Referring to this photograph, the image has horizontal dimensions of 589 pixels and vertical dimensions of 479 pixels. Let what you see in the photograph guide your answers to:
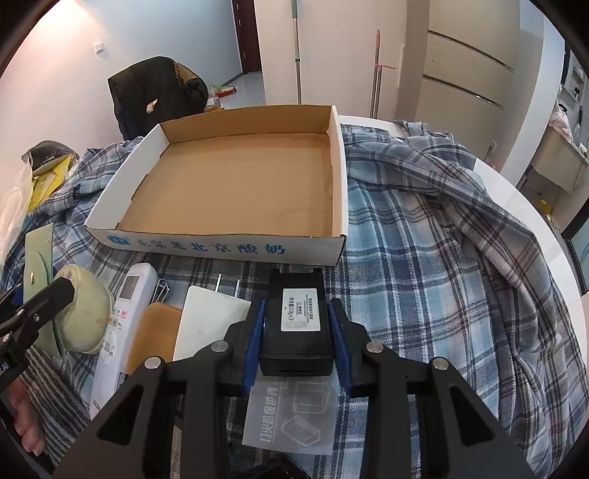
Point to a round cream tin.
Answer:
[84, 313]

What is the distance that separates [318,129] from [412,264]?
0.622 feet

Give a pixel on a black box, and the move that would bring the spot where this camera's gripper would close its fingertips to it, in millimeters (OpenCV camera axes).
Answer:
[294,324], offset (-1, 1, -24)

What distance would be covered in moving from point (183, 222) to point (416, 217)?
8.39 inches

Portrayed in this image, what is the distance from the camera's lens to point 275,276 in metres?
0.138

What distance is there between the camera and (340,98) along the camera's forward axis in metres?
1.288

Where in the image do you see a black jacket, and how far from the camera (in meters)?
(157, 88), 0.918 meters

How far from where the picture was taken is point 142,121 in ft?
3.404

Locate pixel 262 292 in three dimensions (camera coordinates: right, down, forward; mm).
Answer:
(-22, 32, 153)

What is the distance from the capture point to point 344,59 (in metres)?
1.038

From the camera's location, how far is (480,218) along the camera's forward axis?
0.145m

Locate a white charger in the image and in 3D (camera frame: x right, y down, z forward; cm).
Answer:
[210,324], at (-4.4, 4.1, 11.0)

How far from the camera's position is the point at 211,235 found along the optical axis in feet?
0.450

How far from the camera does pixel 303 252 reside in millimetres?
149

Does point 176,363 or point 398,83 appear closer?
point 176,363

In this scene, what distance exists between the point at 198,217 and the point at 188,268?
0.051m

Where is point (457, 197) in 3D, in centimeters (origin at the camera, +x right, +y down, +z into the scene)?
(13.4, -4.0, 14.7)

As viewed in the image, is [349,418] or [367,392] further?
[349,418]

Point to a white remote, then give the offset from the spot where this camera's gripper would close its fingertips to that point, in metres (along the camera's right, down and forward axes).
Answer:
(124,306), offset (-0.126, 0.008, 0.000)

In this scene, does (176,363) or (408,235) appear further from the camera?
(408,235)

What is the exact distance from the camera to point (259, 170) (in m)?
0.224

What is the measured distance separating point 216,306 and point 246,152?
0.623 ft

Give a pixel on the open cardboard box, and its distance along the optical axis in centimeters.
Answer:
(207, 245), 14.8 centimeters
